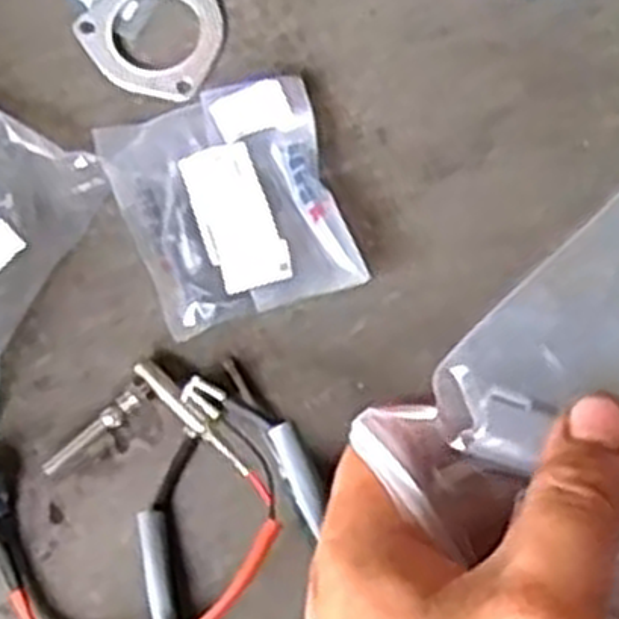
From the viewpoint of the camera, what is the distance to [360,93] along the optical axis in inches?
34.24

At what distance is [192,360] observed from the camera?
31.51 inches

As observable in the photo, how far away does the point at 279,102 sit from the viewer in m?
0.847

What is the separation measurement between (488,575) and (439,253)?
0.568 m

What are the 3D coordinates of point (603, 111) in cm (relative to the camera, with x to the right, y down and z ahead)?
(21.5, -14.5, 85.3)

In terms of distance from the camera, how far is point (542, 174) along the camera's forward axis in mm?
841

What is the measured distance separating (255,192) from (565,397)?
539 mm

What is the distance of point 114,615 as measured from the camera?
0.757 m

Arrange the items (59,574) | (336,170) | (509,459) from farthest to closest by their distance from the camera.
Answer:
1. (336,170)
2. (59,574)
3. (509,459)

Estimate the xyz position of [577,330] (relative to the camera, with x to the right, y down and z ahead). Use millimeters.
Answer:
(71, 6, 307)

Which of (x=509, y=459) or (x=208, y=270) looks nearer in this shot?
(x=509, y=459)

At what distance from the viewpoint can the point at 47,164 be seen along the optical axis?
0.849m

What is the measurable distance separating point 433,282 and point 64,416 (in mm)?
269

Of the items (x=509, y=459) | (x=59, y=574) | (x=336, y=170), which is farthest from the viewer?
(x=336, y=170)

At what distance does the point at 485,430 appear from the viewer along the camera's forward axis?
1.012 feet

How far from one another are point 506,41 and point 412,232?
0.548ft

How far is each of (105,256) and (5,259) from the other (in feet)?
0.230

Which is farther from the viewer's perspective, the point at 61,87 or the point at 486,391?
the point at 61,87

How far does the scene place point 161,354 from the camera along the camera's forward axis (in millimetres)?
801

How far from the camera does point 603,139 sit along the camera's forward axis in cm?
84.9

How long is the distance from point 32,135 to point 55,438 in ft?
0.746

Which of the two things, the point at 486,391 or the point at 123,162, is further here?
the point at 123,162

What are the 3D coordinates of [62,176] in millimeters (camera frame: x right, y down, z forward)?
(-177, -96, 848)
